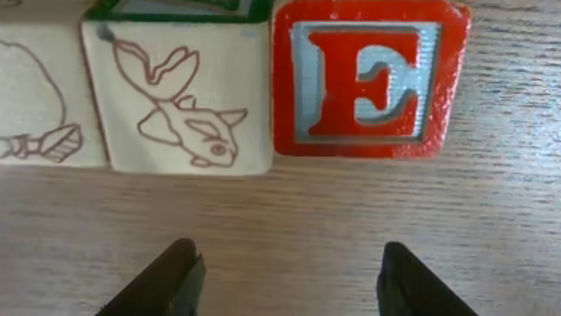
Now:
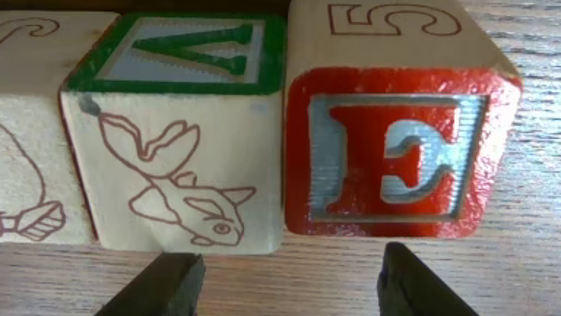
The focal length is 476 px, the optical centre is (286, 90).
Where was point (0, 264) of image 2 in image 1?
[17, 212]
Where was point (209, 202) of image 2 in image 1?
[207, 124]
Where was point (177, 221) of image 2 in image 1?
[179, 143]
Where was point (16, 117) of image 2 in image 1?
[43, 44]
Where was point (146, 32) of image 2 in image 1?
out of view
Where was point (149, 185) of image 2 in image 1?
[155, 107]
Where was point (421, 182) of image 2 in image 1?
[390, 105]
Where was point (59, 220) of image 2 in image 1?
[76, 142]
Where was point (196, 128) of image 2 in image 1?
[196, 53]
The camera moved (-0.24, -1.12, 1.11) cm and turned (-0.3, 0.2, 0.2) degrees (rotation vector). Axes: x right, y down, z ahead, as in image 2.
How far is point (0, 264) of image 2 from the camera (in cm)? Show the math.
Same point in image 1: (17, 212)
Lens distortion: small
Without the rotation = (17, 212) rotated by (0.3, -0.2, -0.2) degrees = (16, 211)
Disparity in y = 211 − 264 = -53 px
Pixels from centre = 211 − 90 = 121 px
Depth = (focal length × move down − pixels from centre × move ahead) ÷ disparity = (476 × (-1.12) − 121 × 1.11) ÷ (-53) = (-533.12 − 134.31) ÷ (-53) = -667.43 ÷ (-53) = 12.6 cm
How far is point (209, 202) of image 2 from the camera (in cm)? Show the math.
Same point in image 1: (207, 124)
Lens distortion: small
Without the rotation = (207, 124) rotated by (0.3, -0.2, -0.2) degrees = (205, 122)
Disparity in y = 122 − 202 = -80 px
Pixels from centre = 122 − 90 = 32 px
Depth = (focal length × move down − pixels from centre × move ahead) ÷ disparity = (476 × (-1.12) − 32 × 1.11) ÷ (-80) = (-533.12 − 35.52) ÷ (-80) = -568.64 ÷ (-80) = 7.1 cm
